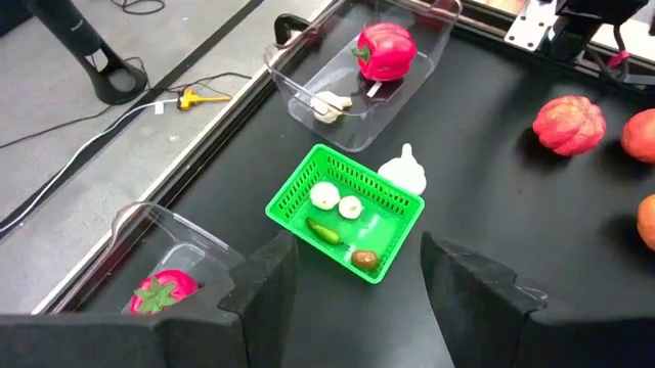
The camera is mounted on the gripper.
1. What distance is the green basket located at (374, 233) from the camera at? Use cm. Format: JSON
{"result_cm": 42.1}
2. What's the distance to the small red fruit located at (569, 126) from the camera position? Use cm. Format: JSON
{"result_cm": 41.3}
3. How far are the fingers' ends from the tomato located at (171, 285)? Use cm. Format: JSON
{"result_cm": 30.5}
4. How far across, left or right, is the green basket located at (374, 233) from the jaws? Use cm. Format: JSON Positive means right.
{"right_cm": 4.4}
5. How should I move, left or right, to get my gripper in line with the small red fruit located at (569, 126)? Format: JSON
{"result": "right"}
